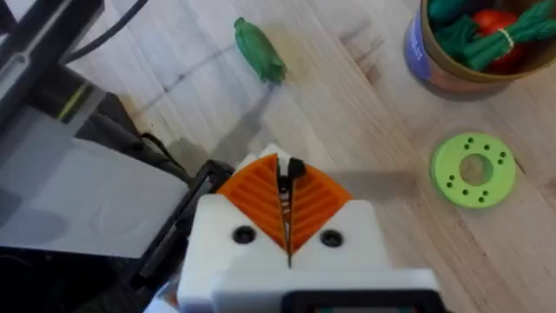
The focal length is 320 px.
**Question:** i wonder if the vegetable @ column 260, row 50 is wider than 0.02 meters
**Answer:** yes

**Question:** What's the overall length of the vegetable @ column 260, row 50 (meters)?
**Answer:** about 0.094 meters

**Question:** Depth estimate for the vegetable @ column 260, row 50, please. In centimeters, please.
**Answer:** about 38.4 centimeters

